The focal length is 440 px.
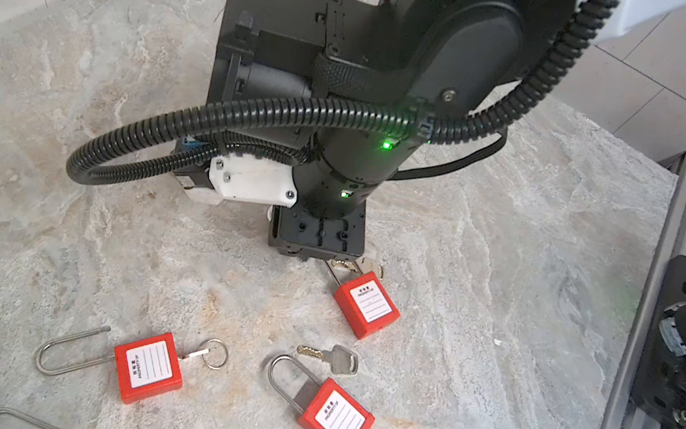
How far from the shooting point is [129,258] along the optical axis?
0.358 metres

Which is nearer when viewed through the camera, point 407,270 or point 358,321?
point 358,321

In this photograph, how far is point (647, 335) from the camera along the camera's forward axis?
1.655 ft

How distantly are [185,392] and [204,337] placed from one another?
0.044 metres

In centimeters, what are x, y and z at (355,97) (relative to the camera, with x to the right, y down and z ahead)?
(0.3, -5.1, 21.6)

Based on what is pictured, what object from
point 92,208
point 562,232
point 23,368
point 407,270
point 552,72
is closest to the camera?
point 552,72

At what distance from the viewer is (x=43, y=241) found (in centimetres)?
33.8

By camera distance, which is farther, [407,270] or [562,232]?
[562,232]

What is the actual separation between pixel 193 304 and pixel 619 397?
39.6cm

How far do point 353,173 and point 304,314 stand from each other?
0.533ft

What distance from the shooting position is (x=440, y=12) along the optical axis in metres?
0.180

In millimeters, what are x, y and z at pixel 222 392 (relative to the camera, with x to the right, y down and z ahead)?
(-96, 133, 330)

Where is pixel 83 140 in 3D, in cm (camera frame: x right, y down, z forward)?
(-26.6, -7.1, 40.5)

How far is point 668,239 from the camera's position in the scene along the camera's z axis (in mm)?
599

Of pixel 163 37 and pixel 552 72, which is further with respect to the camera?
pixel 163 37

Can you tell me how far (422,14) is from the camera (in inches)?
7.14

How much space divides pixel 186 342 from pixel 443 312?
24.3 cm

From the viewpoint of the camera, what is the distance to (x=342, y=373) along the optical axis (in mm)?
372

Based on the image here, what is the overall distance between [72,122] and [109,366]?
249 millimetres

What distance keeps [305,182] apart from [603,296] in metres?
0.374

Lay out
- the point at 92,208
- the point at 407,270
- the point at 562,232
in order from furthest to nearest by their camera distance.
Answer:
the point at 562,232 > the point at 407,270 > the point at 92,208

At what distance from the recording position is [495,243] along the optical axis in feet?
1.682

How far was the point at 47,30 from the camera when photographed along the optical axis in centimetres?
46.8
